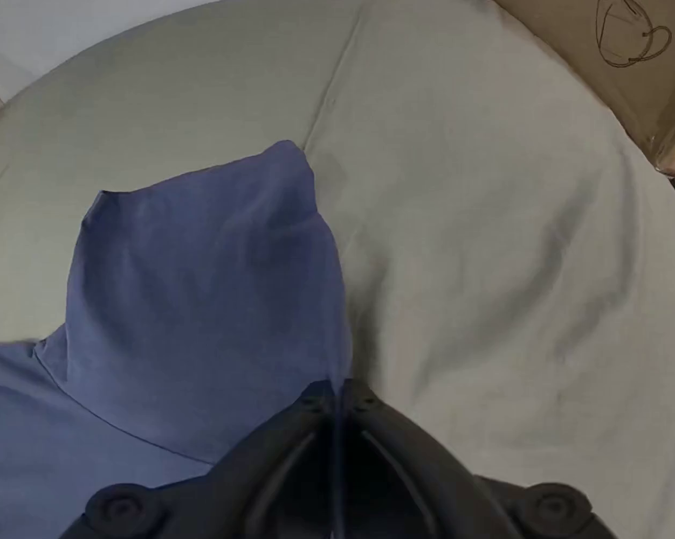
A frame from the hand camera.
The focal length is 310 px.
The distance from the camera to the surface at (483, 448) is 118 mm.
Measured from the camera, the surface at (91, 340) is 138 mm away.
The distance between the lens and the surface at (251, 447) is 68 mm.
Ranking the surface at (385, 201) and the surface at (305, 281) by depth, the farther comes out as the surface at (385, 201).
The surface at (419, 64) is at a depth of 263 mm.
